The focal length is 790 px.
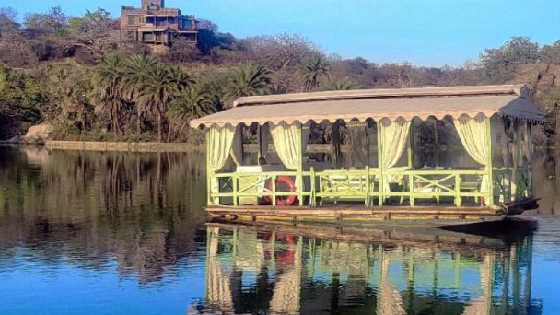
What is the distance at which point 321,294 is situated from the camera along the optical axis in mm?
11193

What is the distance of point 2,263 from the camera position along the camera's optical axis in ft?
43.5

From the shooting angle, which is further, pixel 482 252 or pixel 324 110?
pixel 324 110

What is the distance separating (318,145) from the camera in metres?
42.6

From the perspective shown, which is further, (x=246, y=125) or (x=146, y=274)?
(x=246, y=125)

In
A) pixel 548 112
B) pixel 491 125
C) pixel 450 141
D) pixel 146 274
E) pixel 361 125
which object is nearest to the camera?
pixel 146 274

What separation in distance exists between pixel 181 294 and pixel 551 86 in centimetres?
6923

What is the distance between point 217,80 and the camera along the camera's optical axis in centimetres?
6119

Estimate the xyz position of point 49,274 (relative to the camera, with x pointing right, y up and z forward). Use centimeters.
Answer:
(-365, -184, 1247)

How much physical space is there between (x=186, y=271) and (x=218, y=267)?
58 centimetres

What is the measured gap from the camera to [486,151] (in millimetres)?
16377

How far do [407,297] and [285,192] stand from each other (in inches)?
317

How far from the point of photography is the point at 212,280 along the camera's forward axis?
1211 centimetres

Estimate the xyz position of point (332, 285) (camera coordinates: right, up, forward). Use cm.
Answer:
(77, -191, 1172)

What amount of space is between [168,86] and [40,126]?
15.6 metres

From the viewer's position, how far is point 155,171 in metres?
35.2

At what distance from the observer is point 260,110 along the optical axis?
19.2 metres

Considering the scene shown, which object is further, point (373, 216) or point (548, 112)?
point (548, 112)

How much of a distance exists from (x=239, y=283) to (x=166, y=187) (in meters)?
15.9

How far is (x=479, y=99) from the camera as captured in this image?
57.2 feet

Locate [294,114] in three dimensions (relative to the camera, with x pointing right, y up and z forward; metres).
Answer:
(0.33, 0.98, 17.96)

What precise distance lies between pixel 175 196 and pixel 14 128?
5122 centimetres

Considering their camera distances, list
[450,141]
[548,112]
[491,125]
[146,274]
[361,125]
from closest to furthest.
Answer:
1. [146,274]
2. [491,125]
3. [361,125]
4. [450,141]
5. [548,112]
